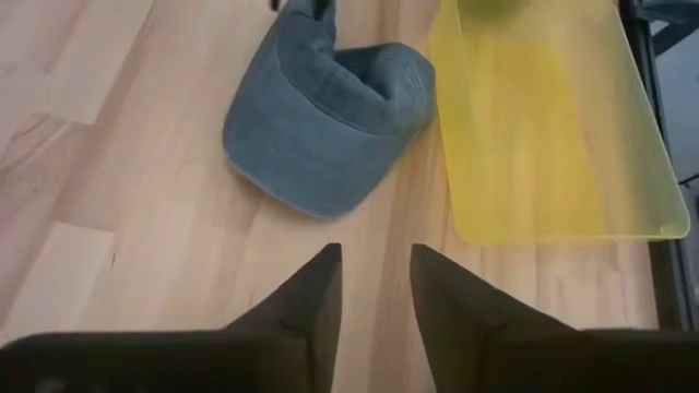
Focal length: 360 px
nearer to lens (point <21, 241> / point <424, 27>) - point <21, 241>
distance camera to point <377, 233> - 0.30 metres
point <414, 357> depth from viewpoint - 0.27 metres
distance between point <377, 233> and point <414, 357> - 0.10 metres
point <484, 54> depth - 0.39 metres
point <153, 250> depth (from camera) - 0.26 metres
